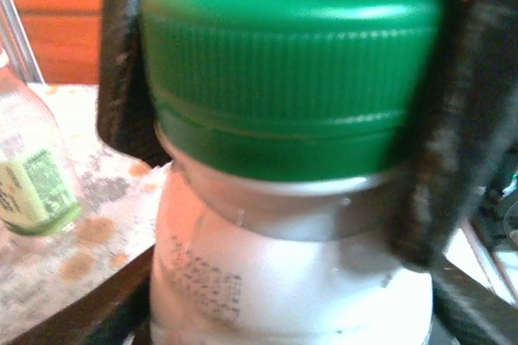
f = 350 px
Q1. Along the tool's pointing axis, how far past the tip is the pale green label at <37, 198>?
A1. ~163 mm

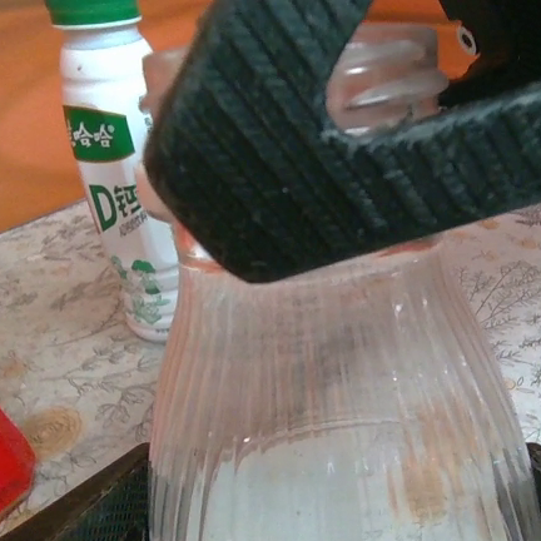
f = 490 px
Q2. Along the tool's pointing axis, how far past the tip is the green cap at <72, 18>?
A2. ~177 mm

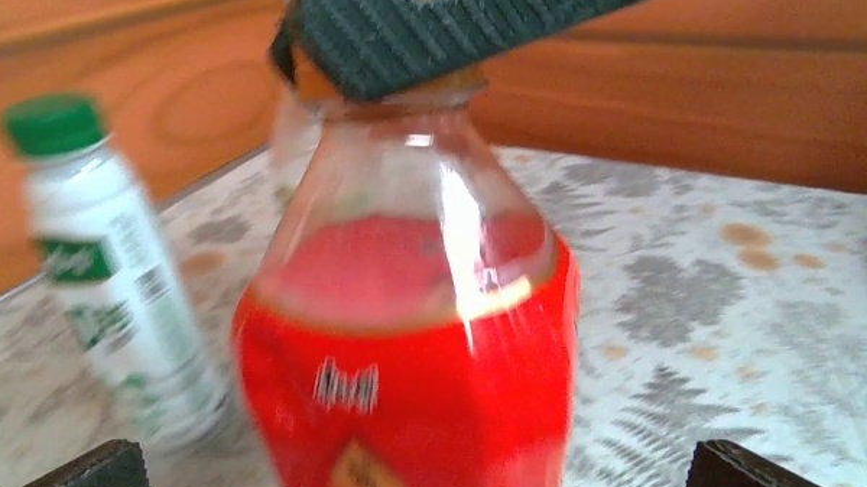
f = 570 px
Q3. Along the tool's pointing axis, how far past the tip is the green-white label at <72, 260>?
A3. ~163 mm

